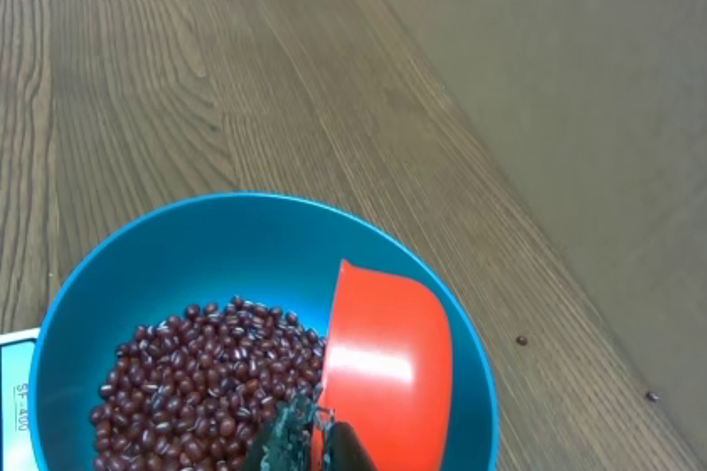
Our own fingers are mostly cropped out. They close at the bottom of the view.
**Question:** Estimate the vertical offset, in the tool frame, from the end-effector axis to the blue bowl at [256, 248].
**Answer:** Down by 3.8 cm.

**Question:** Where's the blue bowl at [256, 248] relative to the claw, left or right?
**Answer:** Left.

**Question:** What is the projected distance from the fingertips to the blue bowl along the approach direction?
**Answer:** Roughly 16.8 cm.

